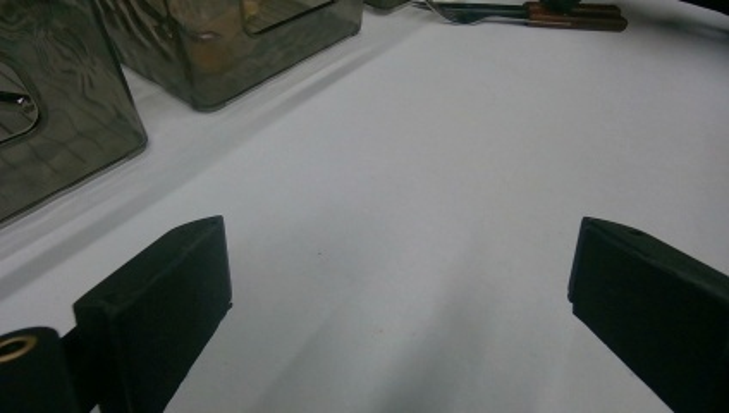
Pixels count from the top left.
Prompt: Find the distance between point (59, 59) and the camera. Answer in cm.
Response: 13.1

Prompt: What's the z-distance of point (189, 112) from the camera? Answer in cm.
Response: 20.2

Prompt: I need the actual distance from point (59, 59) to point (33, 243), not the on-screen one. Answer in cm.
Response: 7.0

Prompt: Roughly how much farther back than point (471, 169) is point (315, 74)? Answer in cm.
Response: 4.1

